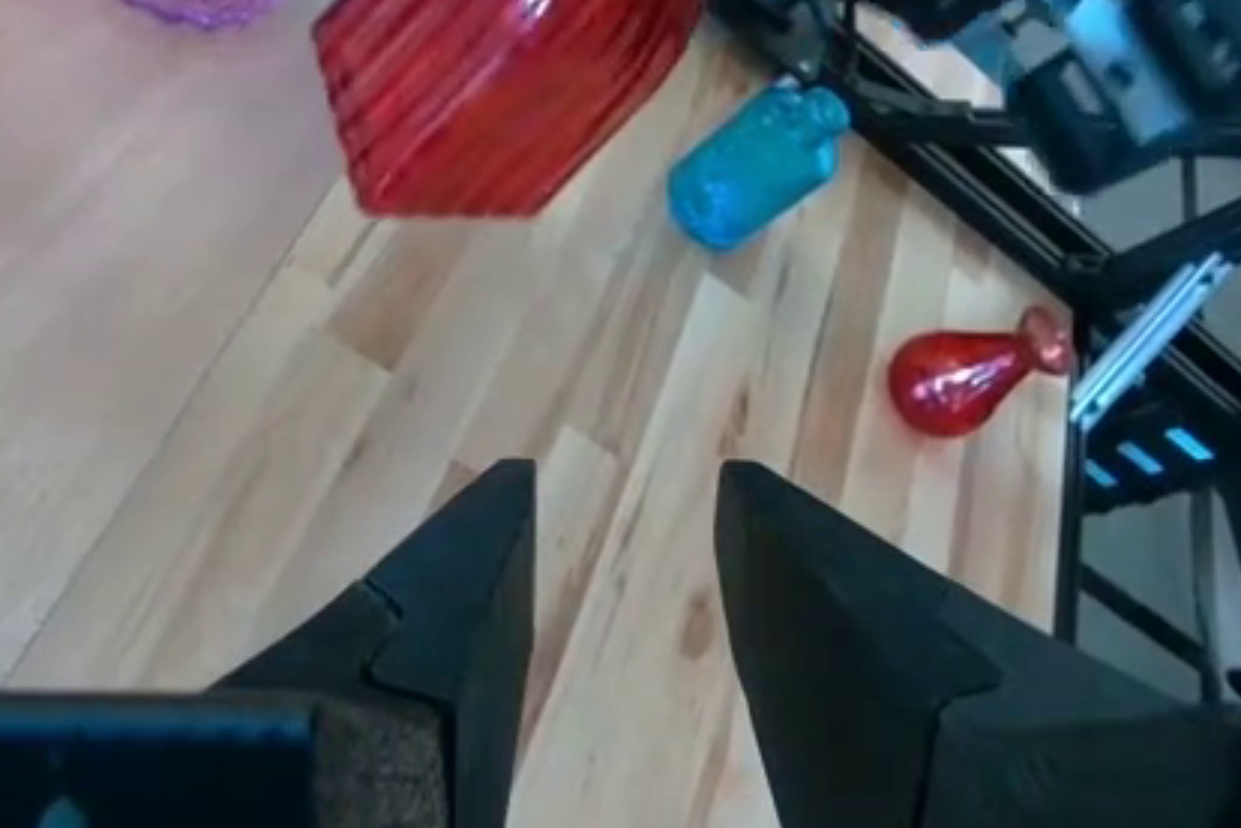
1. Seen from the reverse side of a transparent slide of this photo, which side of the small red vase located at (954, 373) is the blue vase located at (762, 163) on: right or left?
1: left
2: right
2
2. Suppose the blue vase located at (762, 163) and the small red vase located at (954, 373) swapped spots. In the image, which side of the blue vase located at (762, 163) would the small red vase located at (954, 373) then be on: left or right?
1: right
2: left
2
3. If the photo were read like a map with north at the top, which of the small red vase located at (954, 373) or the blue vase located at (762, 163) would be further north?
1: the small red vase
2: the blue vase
2
